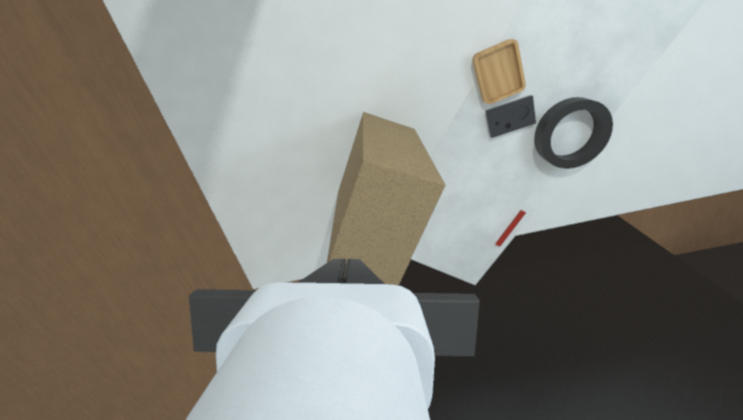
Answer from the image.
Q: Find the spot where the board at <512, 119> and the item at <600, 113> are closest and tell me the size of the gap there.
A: 7mm
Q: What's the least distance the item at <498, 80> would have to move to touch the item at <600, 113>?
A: 57mm
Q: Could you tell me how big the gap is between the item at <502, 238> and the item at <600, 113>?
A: 91mm
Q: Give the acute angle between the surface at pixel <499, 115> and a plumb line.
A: 90°
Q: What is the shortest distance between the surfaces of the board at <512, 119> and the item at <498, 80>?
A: 10mm
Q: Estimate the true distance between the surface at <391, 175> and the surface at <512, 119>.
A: 288mm
